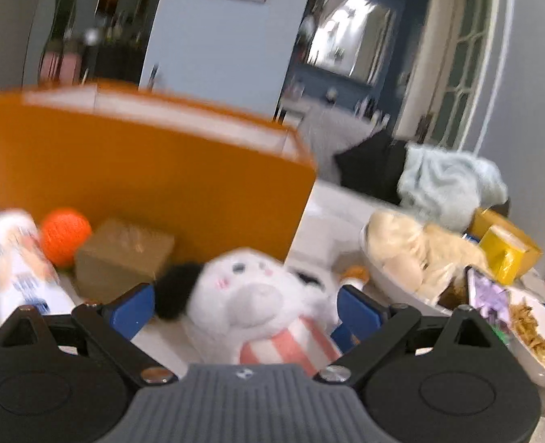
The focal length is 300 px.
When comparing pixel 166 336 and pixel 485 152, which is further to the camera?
pixel 485 152

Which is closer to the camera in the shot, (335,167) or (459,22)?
(335,167)

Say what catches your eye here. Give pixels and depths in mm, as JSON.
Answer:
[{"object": "yellow box", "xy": [507, 250], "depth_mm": 341}, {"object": "white plush toy", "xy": [252, 298], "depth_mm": 137}, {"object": "light towel", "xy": [451, 181], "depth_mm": 599}, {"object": "phone", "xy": [489, 298], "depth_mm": 228}]

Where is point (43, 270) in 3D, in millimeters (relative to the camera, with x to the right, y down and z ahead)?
(-155, 35, 163)

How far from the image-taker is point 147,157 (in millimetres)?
194

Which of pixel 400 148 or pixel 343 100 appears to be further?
pixel 343 100

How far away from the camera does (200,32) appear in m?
1.558

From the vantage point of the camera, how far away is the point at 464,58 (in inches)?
51.18

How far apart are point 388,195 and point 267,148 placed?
1.374 ft

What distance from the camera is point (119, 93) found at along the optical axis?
1.172 feet

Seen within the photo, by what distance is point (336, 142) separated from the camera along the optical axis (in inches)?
36.20

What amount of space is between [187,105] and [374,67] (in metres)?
2.292

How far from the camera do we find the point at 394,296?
10.05 inches

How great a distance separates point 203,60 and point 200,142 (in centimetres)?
175.4

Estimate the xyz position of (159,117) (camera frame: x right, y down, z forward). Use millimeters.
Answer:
(-152, -142, 375)

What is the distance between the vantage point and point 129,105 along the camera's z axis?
365mm

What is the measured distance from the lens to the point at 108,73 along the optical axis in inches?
96.07

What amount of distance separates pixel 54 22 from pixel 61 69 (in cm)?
47.0
